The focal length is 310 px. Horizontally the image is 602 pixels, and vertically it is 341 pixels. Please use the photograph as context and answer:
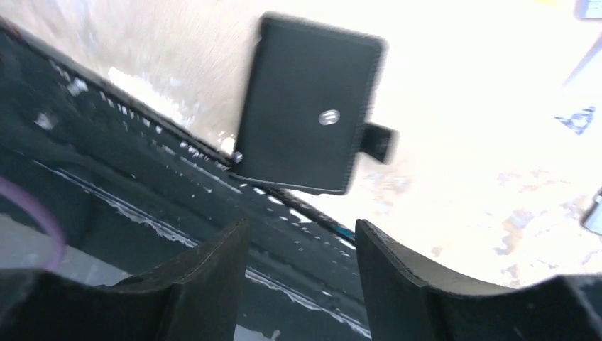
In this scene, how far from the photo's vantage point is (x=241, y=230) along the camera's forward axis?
0.12 metres

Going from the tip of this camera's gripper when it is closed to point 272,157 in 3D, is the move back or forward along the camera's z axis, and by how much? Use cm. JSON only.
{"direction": "forward", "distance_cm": 5.6}

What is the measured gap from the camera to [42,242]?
0.702 ft

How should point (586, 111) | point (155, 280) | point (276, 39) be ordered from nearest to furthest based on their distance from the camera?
point (155, 280)
point (276, 39)
point (586, 111)

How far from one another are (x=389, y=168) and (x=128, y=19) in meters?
0.20

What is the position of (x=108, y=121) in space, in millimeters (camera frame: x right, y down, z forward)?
(-128, -34, 198)

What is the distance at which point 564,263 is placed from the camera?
286mm

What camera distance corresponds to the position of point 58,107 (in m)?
0.19

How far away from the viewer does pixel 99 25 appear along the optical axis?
18.3 centimetres

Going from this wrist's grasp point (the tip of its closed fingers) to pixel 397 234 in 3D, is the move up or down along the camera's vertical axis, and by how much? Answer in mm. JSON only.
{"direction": "down", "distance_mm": 23}

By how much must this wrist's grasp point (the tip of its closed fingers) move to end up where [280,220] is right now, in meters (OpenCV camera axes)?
(-0.018, 0.009, 0.087)

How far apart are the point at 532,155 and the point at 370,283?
21.1 centimetres

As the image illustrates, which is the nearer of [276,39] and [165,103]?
[276,39]

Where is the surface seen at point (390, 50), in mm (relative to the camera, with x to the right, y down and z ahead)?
(56, -83, 206)

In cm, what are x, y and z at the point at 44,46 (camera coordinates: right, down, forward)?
(-15.8, -7.7, 18.3)

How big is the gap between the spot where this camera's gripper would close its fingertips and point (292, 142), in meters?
0.07

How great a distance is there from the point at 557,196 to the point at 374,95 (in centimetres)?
18.8

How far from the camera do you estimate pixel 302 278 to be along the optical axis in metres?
0.25

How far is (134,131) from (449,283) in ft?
0.67

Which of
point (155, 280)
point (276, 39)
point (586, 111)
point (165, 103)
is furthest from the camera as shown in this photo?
point (586, 111)

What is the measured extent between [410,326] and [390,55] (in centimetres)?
18.1

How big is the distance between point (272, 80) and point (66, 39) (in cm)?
12.6

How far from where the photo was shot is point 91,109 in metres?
0.20

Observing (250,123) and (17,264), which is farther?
(17,264)

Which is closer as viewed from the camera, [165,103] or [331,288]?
[165,103]

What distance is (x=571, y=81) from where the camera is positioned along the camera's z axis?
227 mm

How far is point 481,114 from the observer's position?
22.9 centimetres
